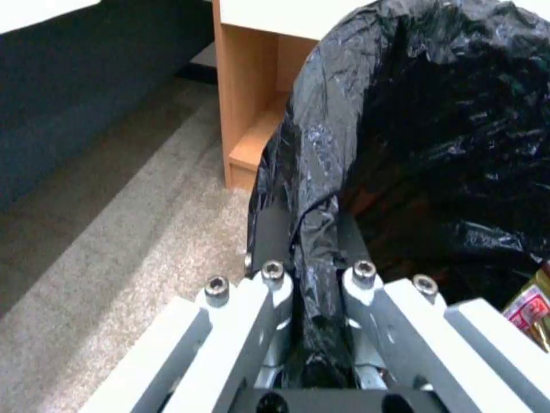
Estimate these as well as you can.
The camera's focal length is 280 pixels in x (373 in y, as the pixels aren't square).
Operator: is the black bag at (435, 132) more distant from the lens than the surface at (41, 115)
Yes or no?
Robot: No
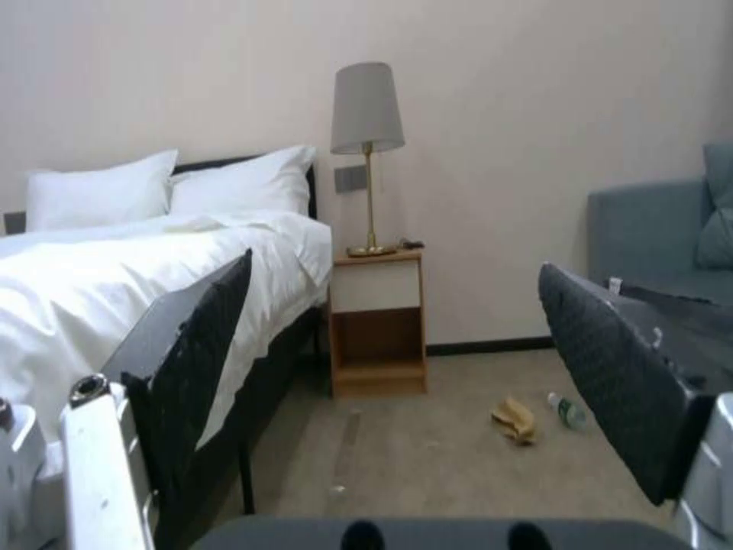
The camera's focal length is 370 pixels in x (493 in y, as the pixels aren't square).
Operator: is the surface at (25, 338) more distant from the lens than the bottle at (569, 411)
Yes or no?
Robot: No
